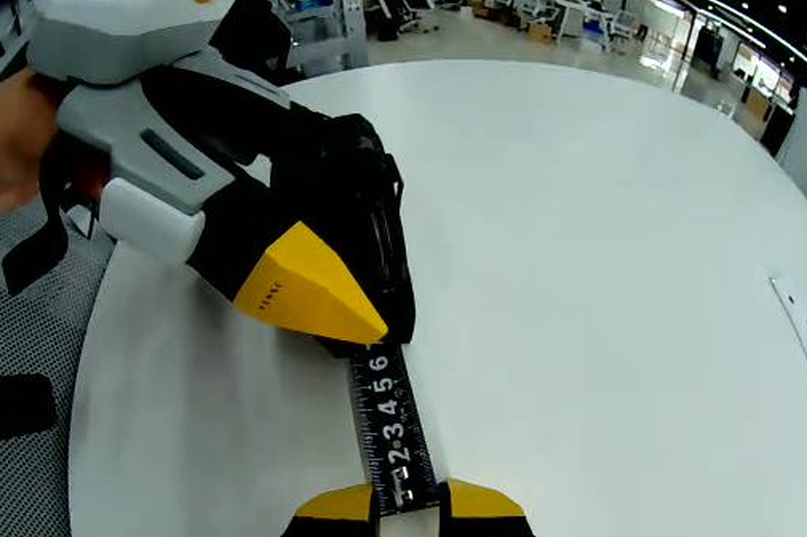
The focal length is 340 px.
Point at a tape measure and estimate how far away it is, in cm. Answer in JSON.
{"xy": [393, 445], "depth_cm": 11.5}
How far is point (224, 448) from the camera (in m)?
0.14
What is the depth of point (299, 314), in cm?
10.3
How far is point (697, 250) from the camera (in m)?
0.18
